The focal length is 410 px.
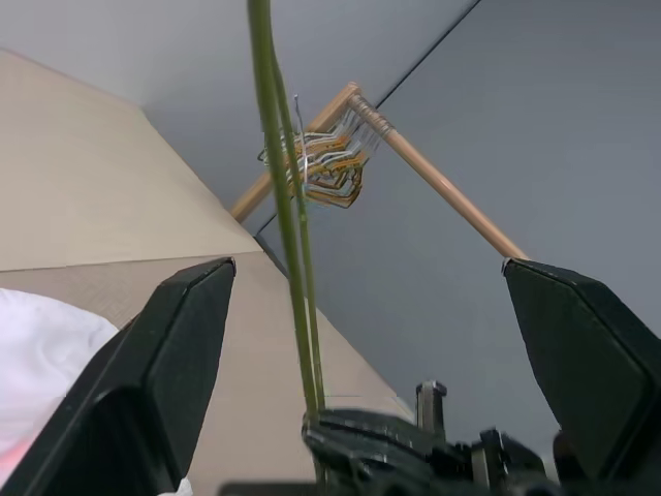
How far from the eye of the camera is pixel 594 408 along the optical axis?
0.071 metres

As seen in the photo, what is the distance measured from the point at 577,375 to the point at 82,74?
77.7cm

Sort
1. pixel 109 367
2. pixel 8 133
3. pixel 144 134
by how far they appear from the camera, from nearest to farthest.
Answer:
1. pixel 109 367
2. pixel 8 133
3. pixel 144 134

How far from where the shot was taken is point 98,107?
648 mm

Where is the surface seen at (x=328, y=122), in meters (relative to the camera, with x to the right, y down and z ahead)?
(-0.005, -0.227, 0.738)

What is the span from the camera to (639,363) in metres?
0.062

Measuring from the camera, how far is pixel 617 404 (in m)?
0.066

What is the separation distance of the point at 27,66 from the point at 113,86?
14.9 centimetres

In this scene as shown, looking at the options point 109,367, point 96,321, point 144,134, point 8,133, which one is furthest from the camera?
point 144,134

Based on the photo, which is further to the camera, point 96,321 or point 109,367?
point 96,321

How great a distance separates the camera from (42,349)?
0.790 feet

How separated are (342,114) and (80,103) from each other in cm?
42.2

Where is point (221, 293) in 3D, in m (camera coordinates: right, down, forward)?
(-0.026, 0.011, 0.097)

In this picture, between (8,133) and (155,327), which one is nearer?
(155,327)

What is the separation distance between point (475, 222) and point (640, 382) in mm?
671

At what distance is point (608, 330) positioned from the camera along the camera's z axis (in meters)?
0.068

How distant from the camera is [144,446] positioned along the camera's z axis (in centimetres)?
6.3

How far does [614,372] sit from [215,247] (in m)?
0.572

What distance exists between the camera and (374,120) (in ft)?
2.339

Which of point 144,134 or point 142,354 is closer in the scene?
point 142,354

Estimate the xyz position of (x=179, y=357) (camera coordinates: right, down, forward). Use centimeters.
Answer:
(-2.6, 1.9, 6.9)

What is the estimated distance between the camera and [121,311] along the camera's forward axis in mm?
342

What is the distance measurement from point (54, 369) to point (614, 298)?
0.278 m
